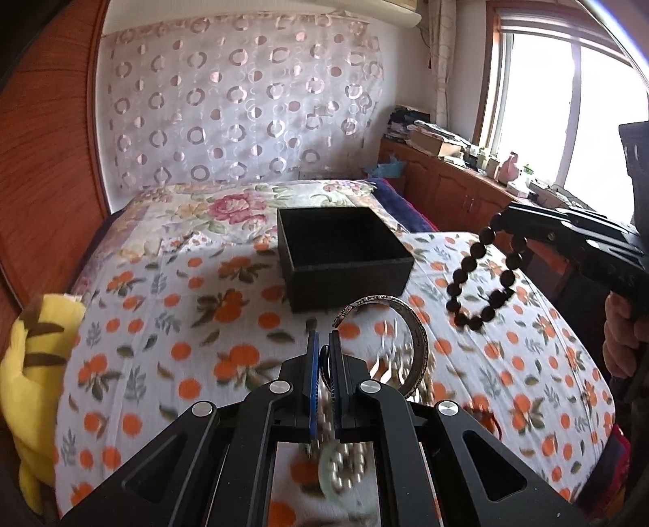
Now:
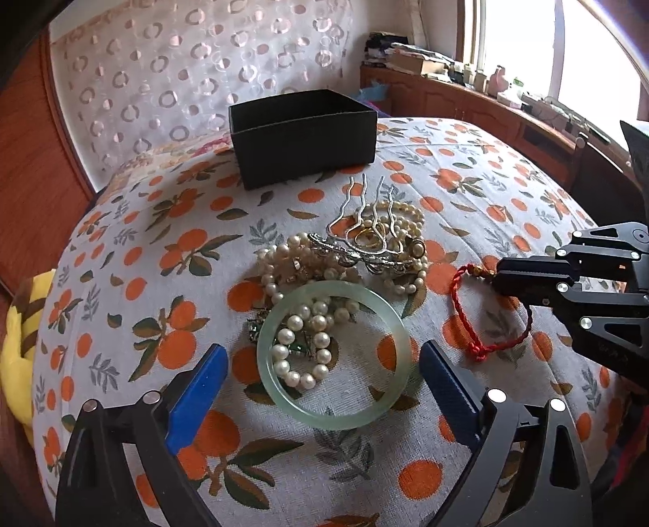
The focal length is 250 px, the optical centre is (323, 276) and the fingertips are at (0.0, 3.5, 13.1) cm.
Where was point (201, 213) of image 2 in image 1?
[250, 327]
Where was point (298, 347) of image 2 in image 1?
[342, 463]
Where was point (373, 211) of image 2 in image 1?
[400, 355]
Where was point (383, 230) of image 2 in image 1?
[405, 376]
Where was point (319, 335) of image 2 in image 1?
[358, 457]
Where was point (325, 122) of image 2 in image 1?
[371, 270]
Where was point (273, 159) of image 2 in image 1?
[322, 294]
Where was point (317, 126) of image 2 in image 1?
[364, 273]
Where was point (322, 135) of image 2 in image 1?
[367, 280]
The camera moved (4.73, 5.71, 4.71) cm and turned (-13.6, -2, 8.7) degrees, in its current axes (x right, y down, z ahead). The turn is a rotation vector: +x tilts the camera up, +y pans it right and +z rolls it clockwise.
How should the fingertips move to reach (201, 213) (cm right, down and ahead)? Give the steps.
Same point in image 1: (250, 327)
Lens distortion: too large to triangulate
Depth by eye ≈ 19.3 cm
Right of the camera ≈ -10.6 cm
Down from the camera ≈ -5.4 cm
Offset = (right, down, depth) − fingertips = (-10.6, -5.4, 19.3) − (0.0, 3.5, 13.1) = (-10.6, -8.9, 6.2) cm
Between the fingers? no
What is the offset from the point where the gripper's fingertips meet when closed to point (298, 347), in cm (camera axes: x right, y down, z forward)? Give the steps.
Same point in image 1: (342, 463)
Lens distortion: too large to triangulate
Depth by eye ≈ 11.4 cm
Right of the camera ≈ -1.2 cm
Down from the camera ≈ 3.4 cm
Offset = (right, down, depth) − fingertips = (-1.2, 3.4, 11.4) − (0.0, 3.5, 13.1) = (-1.2, -0.1, -1.7) cm
Between the fingers? yes
